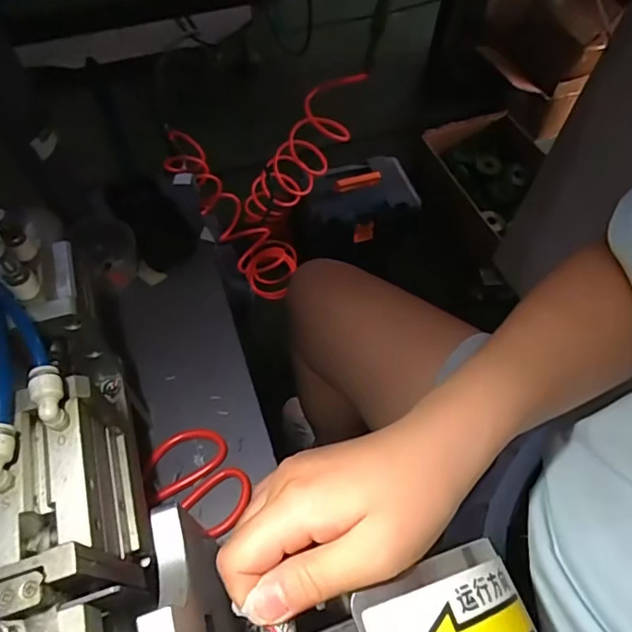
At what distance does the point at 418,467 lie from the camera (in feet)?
0.759

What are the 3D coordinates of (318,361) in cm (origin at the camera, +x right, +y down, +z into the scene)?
(0.3, 5.7, 63.2)

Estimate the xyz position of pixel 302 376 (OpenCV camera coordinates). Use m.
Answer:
(-0.018, 0.083, 0.692)

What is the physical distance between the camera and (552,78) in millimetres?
1494

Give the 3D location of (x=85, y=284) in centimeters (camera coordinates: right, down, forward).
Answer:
(-14.4, -2.0, 31.2)

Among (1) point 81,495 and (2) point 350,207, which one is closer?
(1) point 81,495

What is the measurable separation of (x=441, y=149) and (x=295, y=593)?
1455 millimetres

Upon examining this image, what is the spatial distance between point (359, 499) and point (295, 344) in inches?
17.73

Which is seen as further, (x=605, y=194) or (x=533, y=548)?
(x=605, y=194)

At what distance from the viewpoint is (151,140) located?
4.169ft

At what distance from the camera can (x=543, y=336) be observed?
0.959 feet

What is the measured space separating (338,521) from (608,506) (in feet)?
0.595

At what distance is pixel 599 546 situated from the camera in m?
0.290

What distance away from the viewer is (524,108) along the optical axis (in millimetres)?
1583

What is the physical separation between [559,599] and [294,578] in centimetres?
17.9

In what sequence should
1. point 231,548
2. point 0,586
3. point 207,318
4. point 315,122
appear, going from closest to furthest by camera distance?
1. point 0,586
2. point 231,548
3. point 207,318
4. point 315,122

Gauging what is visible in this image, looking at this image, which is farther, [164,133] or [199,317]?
[164,133]

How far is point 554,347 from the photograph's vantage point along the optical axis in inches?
11.24

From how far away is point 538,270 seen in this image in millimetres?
1018

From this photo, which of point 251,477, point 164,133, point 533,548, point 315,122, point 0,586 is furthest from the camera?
point 164,133

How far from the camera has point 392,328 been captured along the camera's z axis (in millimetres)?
570

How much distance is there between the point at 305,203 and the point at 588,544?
1019 mm

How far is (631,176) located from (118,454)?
0.849 metres
